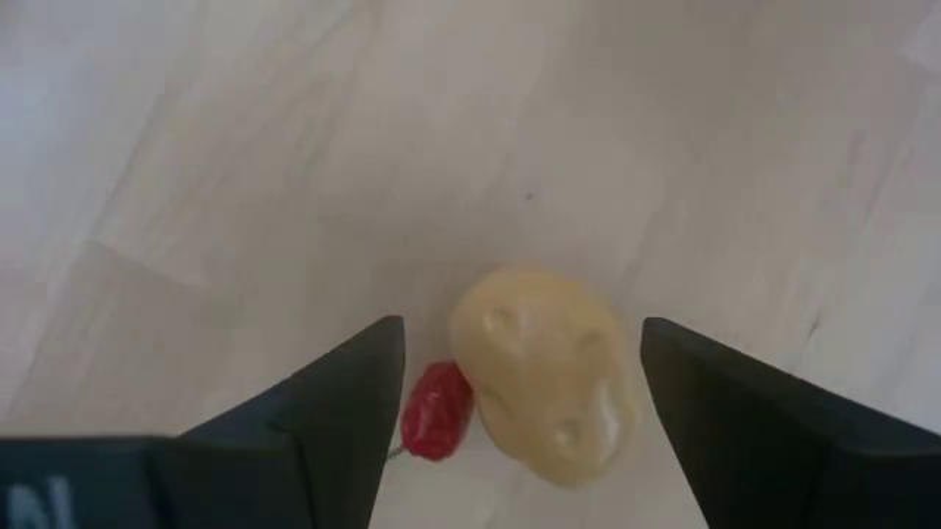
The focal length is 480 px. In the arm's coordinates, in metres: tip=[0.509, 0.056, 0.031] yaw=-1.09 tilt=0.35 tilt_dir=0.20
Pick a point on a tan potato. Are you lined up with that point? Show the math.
Tan potato: at (547, 376)
Spot straight below the gripper: (511, 338)
Gap right in the picture ~ 0.009 m
Gap up in the picture ~ -0.009 m
Picture right, in the arm's axes = (cos(yaw), sin(yaw)) = (cos(-1.09), sin(-1.09)) = (0.462, -0.887)
Picture up, in the arm's axes = (-sin(yaw), cos(yaw)) = (0.887, 0.462)
Move = gap right * picture right + gap up * picture up = 0.009 * (0.462, -0.887) + (-0.009) * (0.887, 0.462) = (-0.004, -0.012) m
Target = tip + move = (0.509, 0.056) + (-0.004, -0.012) = (0.505, 0.044) m
Distance to move = sqrt((-0.004)**2 + (-0.012)**2) = 0.013 m
Lined up (within 0.02 m)? 0.013 < 0.02, so yes
